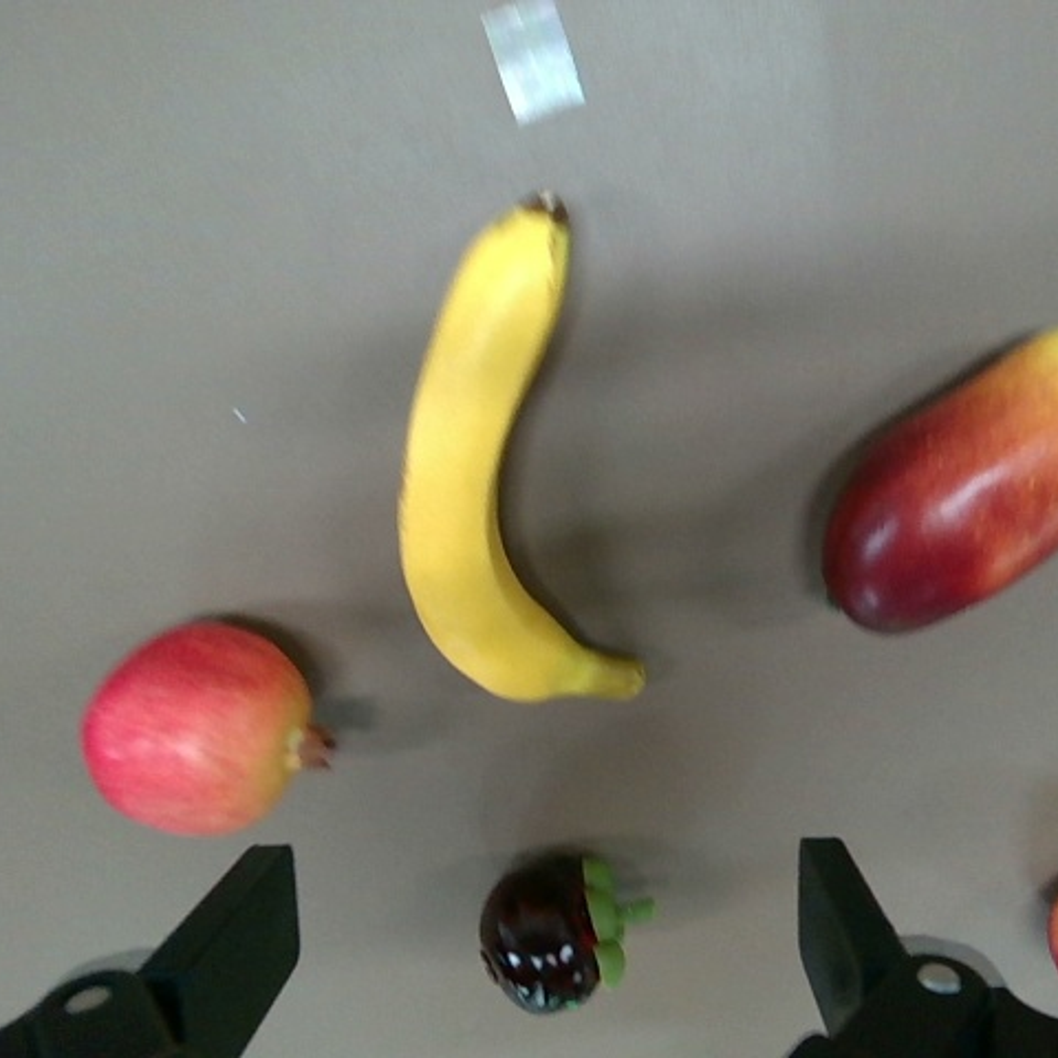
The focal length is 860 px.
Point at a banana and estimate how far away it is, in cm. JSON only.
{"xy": [472, 472], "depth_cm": 29.4}
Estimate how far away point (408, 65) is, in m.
0.272
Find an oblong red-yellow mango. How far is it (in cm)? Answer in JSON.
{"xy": [975, 472], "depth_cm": 27.1}
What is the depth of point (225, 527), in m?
0.333
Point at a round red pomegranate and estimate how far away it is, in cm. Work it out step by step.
Position in the image: (195, 724)
Endpoints: (134, 650), (265, 813)
Size in pixels = √((265 − 134)² + (813 − 650)²) = 209 px
Actual size ≈ 7.7 cm
Distance from the camera = focal length × actual size / size in pixels = 860 × 7.7 / 209 = 31.7 cm
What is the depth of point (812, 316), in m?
0.302
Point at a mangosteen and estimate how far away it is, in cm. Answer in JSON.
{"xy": [549, 933], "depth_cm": 35.3}
